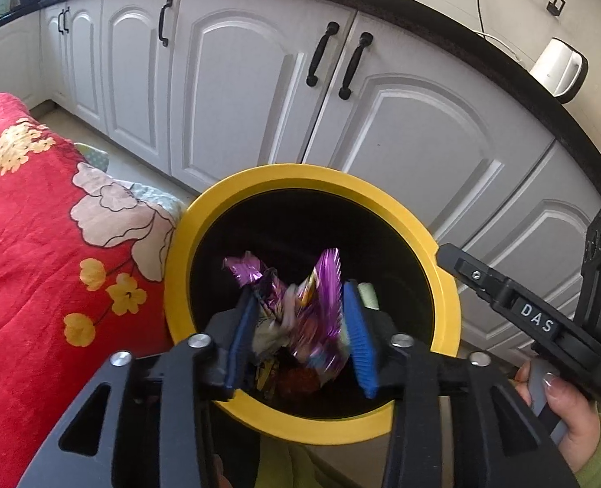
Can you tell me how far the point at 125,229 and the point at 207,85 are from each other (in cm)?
50.8

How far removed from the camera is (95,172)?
0.147 m

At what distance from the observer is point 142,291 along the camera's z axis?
132 mm

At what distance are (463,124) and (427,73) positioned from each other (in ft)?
0.337

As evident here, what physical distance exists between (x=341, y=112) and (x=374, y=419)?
1.473 ft

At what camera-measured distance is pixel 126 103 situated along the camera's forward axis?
633 mm

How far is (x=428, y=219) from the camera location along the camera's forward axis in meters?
0.495

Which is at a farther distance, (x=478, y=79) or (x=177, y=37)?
(x=177, y=37)

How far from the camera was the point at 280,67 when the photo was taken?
40.9 cm

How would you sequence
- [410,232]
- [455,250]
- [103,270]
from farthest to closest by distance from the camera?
[410,232] → [455,250] → [103,270]

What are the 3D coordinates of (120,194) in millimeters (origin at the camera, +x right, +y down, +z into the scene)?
(-120, -31, 146)

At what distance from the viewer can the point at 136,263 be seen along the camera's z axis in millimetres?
131

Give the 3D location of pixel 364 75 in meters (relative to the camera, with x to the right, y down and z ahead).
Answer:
(0.106, -0.272, 0.364)

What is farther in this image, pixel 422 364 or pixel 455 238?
pixel 455 238

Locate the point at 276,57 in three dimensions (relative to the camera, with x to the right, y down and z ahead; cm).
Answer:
(-4.2, -33.7, 39.7)

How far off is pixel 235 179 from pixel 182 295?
128mm

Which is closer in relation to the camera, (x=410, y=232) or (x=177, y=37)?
(x=410, y=232)

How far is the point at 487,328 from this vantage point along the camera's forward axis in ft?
2.031

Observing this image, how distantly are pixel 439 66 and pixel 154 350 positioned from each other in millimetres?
479

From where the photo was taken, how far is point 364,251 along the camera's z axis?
0.329 meters

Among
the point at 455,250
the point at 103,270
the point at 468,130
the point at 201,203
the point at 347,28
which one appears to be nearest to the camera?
the point at 103,270

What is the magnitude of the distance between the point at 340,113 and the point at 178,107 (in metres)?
0.422

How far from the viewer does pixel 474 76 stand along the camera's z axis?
0.925ft
